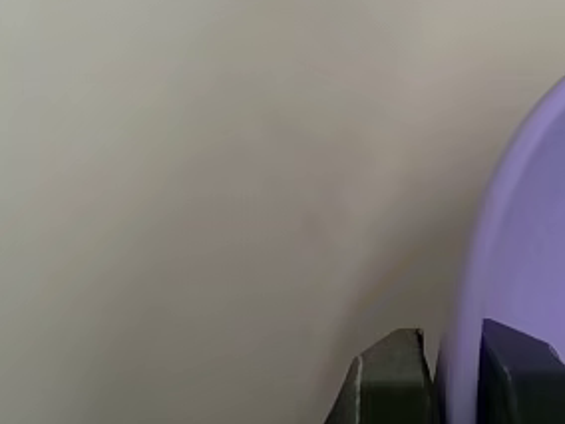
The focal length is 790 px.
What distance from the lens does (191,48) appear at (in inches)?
6.86

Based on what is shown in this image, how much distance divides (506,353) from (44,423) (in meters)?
0.094

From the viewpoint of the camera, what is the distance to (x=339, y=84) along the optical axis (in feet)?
0.549

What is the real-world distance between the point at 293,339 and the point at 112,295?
3.5cm

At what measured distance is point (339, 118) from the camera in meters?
0.164

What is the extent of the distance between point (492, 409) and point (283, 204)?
9.0 cm

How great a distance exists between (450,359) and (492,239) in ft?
0.045

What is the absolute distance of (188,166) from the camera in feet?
0.531

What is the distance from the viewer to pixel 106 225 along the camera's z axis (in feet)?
0.516

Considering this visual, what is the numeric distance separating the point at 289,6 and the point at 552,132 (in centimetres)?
10.2

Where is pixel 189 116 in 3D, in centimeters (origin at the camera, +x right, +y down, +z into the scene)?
(-1.8, -1.9, 16.7)

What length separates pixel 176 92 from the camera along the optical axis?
17.0 cm

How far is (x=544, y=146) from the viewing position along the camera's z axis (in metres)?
0.084

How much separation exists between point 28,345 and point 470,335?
97 millimetres

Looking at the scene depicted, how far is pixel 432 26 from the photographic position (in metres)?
0.171

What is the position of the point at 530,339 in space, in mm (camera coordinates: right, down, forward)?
(26, 13, 78)

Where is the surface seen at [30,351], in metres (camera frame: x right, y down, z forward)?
(-0.044, 0.025, 0.147)

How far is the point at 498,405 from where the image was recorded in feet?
0.227
